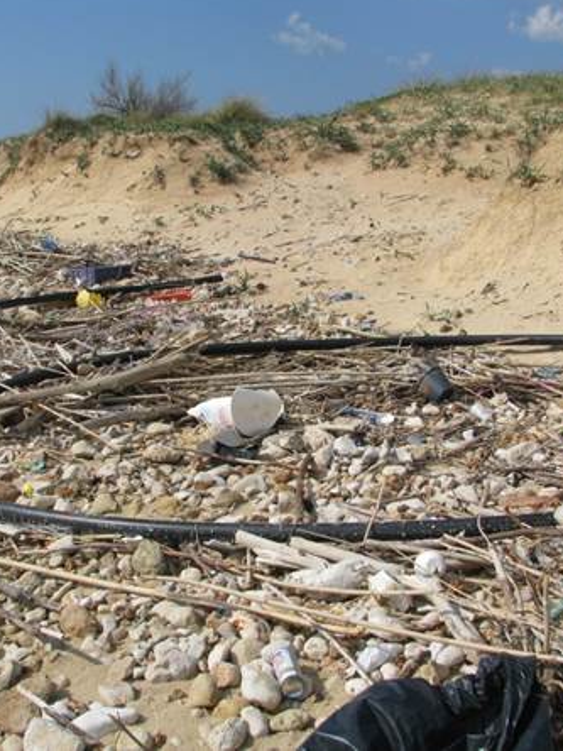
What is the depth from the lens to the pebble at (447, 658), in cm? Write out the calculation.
Opposite edges: (431, 656), (464, 656)
Physical size across the line of sight ≈ 9.0 cm
Apparent size = 464 - 431 = 33 px
Focal length ≈ 770 px
Distance from the camera = focal length × physical size / apparent size = 770 × 9.0 / 33 = 210.0 cm
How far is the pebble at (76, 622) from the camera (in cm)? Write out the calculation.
Opposite edges: (58, 621), (98, 621)
Physical size across the line of sight ≈ 12.5 cm
Apparent size = 98 - 58 = 40 px
Distance from the camera = focal length × physical size / apparent size = 770 × 12.5 / 40 = 240.6 cm
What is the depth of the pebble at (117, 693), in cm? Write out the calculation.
Opposite edges: (99, 697), (136, 691)
Physical size across the line of sight ≈ 10.3 cm
Apparent size = √((136 - 99)² + (697 - 691)²) = 37 px
Distance from the camera = focal length × physical size / apparent size = 770 × 10.3 / 37 = 214.4 cm
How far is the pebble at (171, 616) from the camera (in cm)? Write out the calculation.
Opposite edges: (151, 609), (196, 621)
Physical size across the line of sight ≈ 14.6 cm
Apparent size = √((196 - 151)² + (621 - 609)²) = 47 px
Distance from the camera = focal length × physical size / apparent size = 770 × 14.6 / 47 = 239.2 cm
